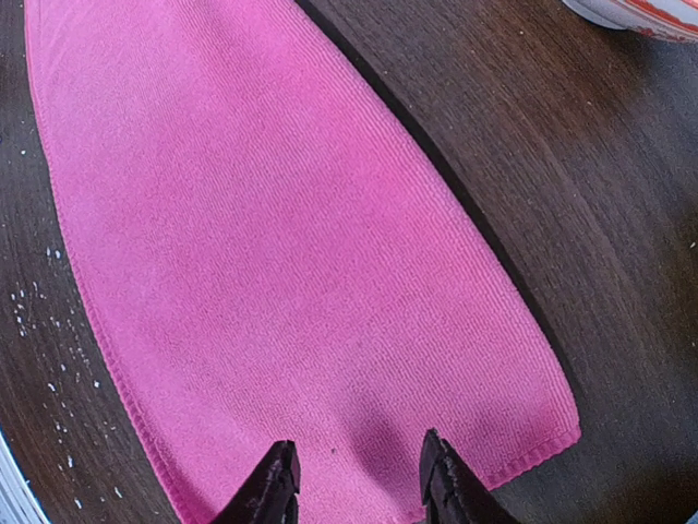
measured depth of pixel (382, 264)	0.116 meters
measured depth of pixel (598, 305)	0.106 meters
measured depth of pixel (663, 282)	0.101 meters
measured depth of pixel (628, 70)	0.103 meters
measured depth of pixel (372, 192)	0.117 meters
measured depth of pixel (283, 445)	0.087 meters
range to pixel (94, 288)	0.139 meters
